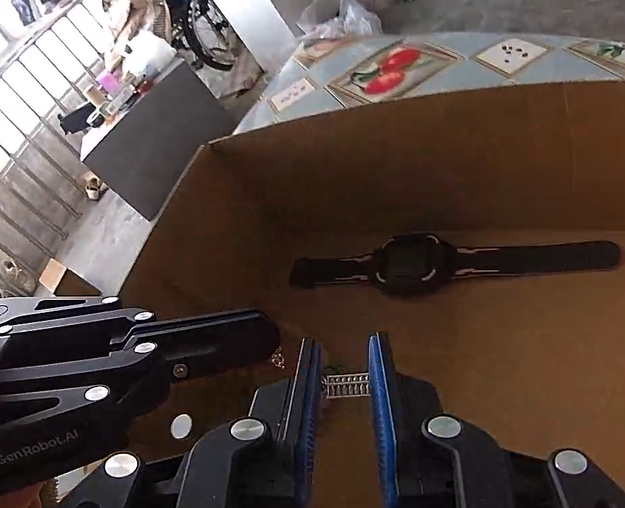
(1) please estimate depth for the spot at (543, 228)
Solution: Roughly 235mm from the viewpoint.
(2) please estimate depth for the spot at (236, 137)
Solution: Roughly 278mm from the viewpoint.
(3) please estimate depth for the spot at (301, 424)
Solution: Roughly 86mm from the viewpoint.
